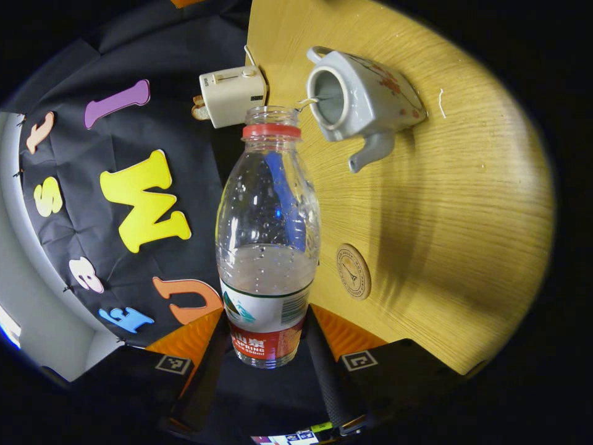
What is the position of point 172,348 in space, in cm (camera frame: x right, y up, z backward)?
(-6.3, -7.8, -6.7)

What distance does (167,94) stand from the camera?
40.4 cm

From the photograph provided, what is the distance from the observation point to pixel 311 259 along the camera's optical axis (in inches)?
4.03

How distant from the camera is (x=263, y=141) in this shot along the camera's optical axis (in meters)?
0.09

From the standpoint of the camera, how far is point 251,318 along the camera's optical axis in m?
0.10

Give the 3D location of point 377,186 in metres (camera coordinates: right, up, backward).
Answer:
(0.094, 0.047, -0.208)

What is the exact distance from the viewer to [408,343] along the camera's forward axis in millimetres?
71

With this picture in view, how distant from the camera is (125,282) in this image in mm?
529

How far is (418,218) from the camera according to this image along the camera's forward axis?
0.16 meters

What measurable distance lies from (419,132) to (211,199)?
522 millimetres

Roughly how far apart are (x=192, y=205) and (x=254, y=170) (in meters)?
0.51

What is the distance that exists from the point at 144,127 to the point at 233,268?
65.4 cm

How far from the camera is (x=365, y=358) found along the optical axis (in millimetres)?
66

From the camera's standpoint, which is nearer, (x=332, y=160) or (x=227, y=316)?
(x=227, y=316)

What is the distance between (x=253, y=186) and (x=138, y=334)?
3.790ft

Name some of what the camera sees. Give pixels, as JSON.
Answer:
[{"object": "worktop", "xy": [461, 204]}, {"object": "teapot", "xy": [362, 102]}, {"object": "thin stream", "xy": [308, 101]}, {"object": "water bottle", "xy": [267, 247]}]

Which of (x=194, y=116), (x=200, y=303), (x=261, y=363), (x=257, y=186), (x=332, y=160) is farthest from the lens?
(x=200, y=303)

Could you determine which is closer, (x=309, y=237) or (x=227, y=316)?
(x=309, y=237)
